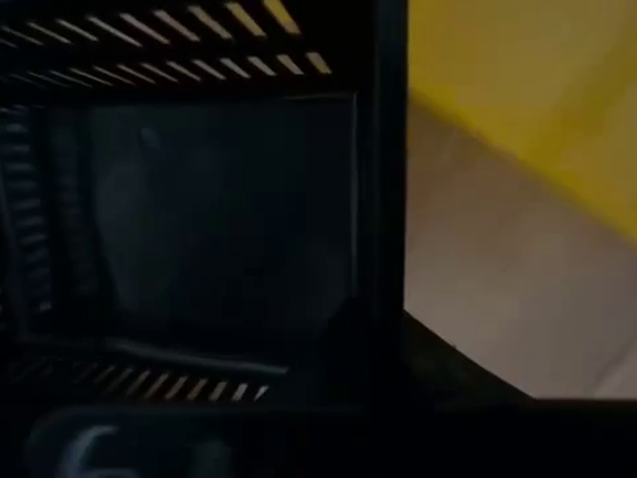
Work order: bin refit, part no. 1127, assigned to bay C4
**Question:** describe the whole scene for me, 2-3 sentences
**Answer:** A dark container with rows of slots in its sides fills the left of the view, and its inside is in deep shadow. To the right there's a beige surface, with a blurry bright yellow area in the upper corner. The bottom edge is covered by a very dark shape with some faint pale marks at the lower left.

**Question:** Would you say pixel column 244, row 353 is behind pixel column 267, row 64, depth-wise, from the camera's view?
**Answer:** yes

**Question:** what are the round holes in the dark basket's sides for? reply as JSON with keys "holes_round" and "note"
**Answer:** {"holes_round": false, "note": "The openings are narrow elongated slots, not round holes, and the photo doesn't show what they're for."}

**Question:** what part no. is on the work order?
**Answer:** The part number is 1127.

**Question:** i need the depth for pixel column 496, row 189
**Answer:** 6.6in

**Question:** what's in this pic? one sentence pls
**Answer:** A dark, slotted plastic basket or crate seen from close up, with a beige surface and something yellow to the right.

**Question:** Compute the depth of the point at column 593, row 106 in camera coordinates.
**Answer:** 6.2in

